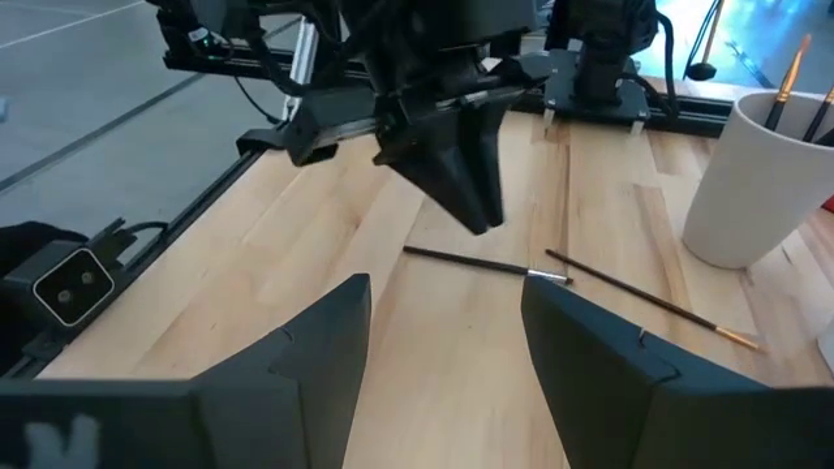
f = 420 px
**Question:** Are the gripper fingertips closer than 20 cm to the white cup at (769,176)? True or false?
**Answer:** false

